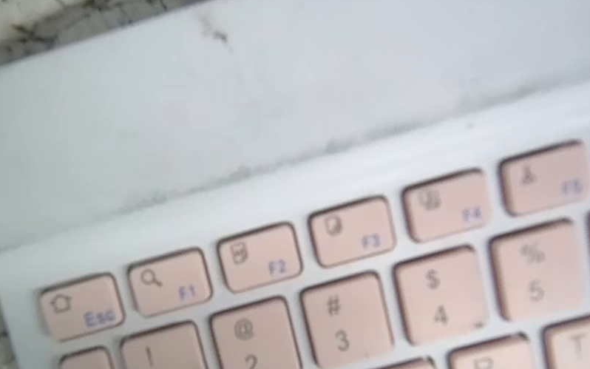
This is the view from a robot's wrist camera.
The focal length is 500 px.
What's the depth to the spot at 44,321 in millimetres? Just the number.
Answer:
74
What's the depth to the spot at 412,316 in millimetres? Just the number.
Answer:
83
What's the depth to the spot at 37,21 in millimetres? Just the number.
Answer:
93
What's the depth to the spot at 321,300 in millimetres? Just the number.
Answer:
81
What's the depth to the spot at 48,147 in millimetres? Just the number.
Answer:
78
